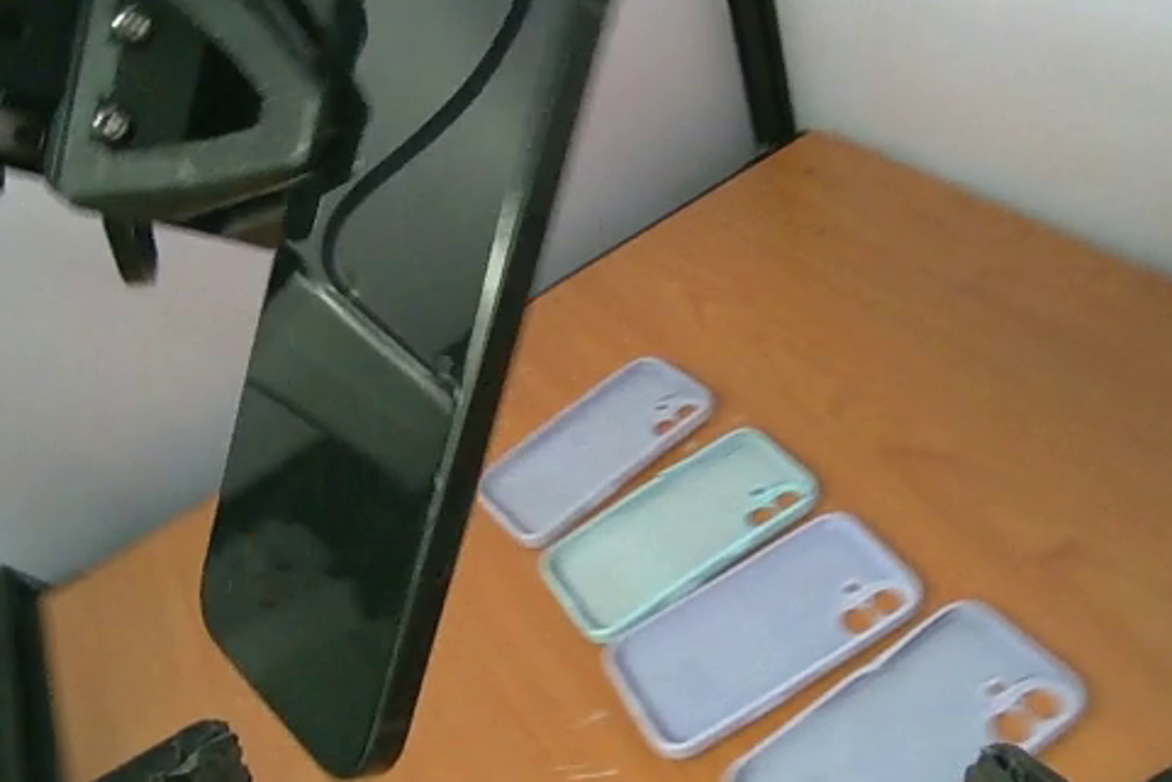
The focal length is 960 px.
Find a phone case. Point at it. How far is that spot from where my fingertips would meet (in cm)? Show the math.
Where the fingertips would meet: at (613, 773), depth ≈ 9.6 cm
Phone case: at (722, 658), depth ≈ 47.8 cm
Ahead = object depth - fingertip depth = 47.8 - 9.6 = 38.2 cm
Right of the fingertips ≈ 6.1 cm
Down from the fingertips ≈ 7.3 cm
Distance = √(ahead² + right² + down²) = √(38.2² + 6.1² + 7.3²) = 39.4 cm
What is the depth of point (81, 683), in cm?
60.3
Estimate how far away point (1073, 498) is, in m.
0.49
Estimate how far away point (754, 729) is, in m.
0.45
